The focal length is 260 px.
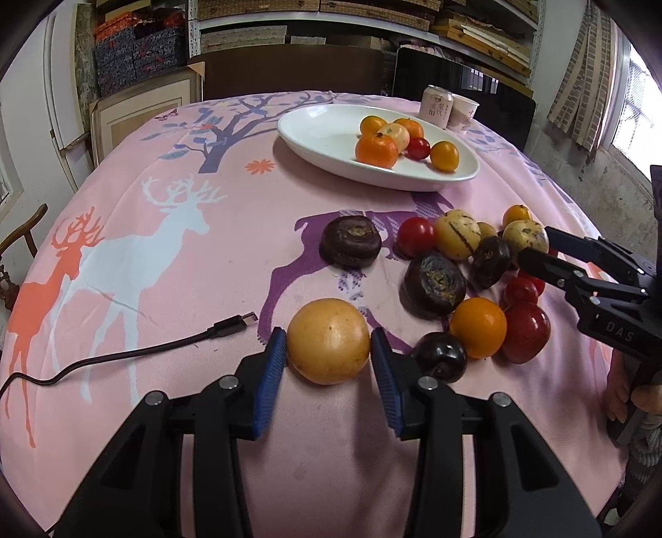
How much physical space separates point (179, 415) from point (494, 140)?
674 millimetres

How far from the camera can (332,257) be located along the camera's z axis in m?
0.171

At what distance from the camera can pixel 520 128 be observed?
40.52 inches

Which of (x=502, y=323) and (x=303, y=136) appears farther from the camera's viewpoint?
(x=303, y=136)

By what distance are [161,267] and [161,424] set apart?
0.136 m

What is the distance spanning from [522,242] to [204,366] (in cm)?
22.7

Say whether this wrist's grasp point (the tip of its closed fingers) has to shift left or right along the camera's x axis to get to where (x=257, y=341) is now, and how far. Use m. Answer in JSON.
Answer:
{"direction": "left", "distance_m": 0.039}

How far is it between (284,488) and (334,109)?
44.1 cm

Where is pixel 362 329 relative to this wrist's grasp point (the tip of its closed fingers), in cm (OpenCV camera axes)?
(1.7, -0.8, -1.2)

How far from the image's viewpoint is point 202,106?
1.418ft

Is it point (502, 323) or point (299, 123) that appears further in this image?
point (299, 123)

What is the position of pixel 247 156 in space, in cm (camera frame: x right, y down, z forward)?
(-9.5, -13.9, 27.1)

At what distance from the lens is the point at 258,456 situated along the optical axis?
9.6 cm

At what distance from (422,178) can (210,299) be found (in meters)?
0.189

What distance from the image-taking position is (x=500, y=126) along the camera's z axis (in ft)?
3.911

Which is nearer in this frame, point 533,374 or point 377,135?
point 533,374

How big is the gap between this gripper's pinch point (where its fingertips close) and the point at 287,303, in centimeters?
3.7

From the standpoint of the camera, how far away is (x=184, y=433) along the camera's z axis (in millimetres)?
61

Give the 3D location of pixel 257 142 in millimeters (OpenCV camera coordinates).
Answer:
(-92, -170, 295)

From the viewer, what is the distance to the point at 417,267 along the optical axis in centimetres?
15.7

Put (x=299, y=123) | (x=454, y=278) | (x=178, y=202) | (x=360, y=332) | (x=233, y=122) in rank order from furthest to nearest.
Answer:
(x=233, y=122) > (x=299, y=123) > (x=178, y=202) > (x=454, y=278) > (x=360, y=332)

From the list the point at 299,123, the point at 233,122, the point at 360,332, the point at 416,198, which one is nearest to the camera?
the point at 360,332

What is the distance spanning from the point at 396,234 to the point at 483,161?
12.20 inches

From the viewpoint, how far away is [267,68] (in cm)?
82.6

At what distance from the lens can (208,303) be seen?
0.147m

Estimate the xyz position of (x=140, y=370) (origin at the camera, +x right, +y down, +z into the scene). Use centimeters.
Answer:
(-10.8, 5.7, 11.0)

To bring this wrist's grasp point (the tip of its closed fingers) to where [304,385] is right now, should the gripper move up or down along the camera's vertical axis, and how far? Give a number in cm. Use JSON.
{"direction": "down", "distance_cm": 2.3}
